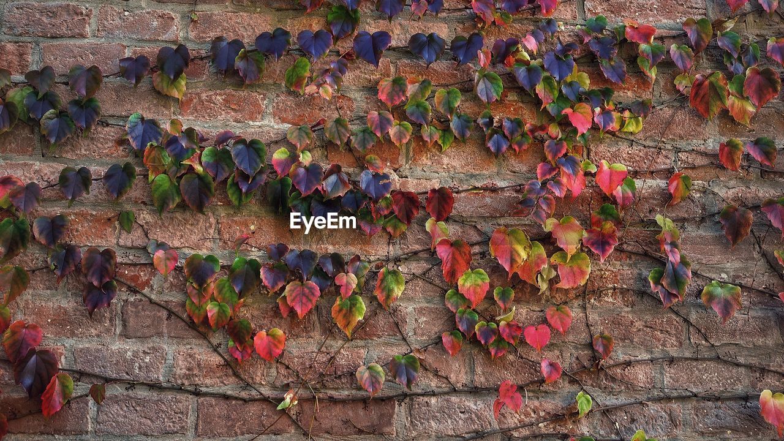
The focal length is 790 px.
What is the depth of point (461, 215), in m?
1.745
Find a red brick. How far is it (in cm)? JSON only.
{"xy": [348, 416], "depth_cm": 166.6}
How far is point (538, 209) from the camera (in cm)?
172.1
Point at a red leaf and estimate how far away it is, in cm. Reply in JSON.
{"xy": [509, 248], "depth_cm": 168.2}
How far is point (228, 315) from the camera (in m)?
1.652
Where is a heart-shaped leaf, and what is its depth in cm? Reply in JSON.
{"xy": [35, 371], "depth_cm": 161.2}
